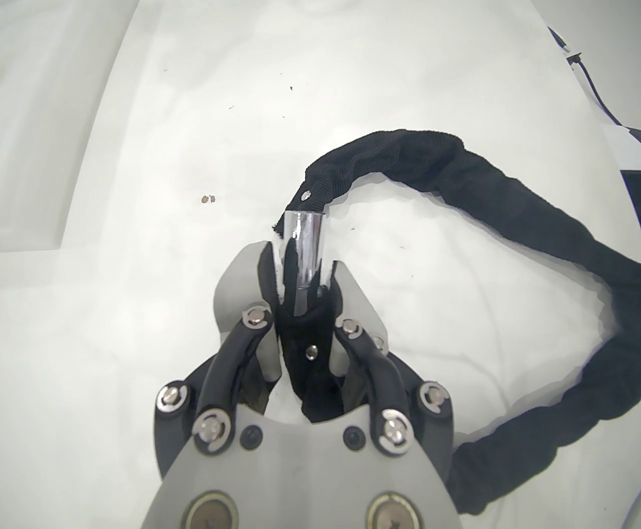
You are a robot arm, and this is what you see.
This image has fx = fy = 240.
<question>Tell me the distance between the camera and the shiny chrome cylinder at pixel (305, 250). In centimeters, please.</question>
<answer>about 11.7 centimetres</answer>
<question>Tell me the distance between the camera and the lock at pixel (506, 181). In centimeters, please.</question>
<answer>about 12.8 centimetres</answer>
<question>Tell me the distance between the camera and pixel (184, 375). In centimeters, please.</question>
<answer>about 13.3 centimetres</answer>
<question>Tell me the distance between the camera and pixel (242, 153). In centimeters, please.</question>
<answer>about 16.3 centimetres</answer>
<question>Tell me the distance between the camera and pixel (113, 116). In centimeters, please.</question>
<answer>about 18.0 centimetres</answer>
<question>Tell me the distance between the camera and pixel (427, 311). In centimeters, please.</question>
<answer>about 13.3 centimetres</answer>
<question>At what distance from the camera does pixel (357, 98) appear (centimeters)?</question>
<answer>about 16.8 centimetres</answer>
